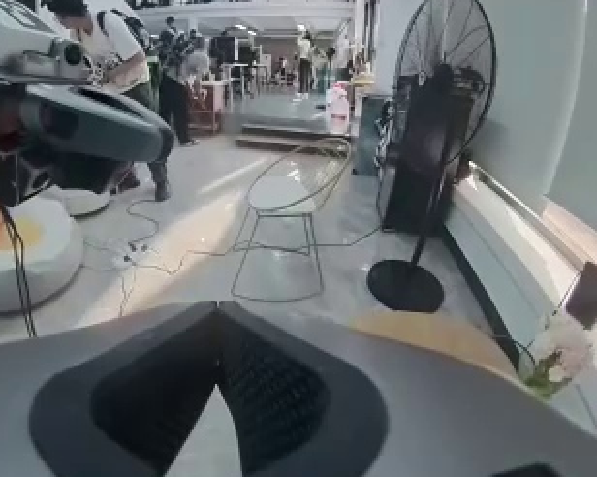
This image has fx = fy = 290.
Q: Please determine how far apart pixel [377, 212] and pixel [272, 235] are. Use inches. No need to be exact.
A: Best guess: 38 in.
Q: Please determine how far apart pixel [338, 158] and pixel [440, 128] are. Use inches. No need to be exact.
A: Best guess: 96 in.
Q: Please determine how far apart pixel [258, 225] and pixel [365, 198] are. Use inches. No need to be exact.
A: Best guess: 44 in.
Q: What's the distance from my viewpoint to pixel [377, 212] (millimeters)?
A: About 2506 mm.
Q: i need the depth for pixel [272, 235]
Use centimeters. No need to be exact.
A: That's 203 cm.
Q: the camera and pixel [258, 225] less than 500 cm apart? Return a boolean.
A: true
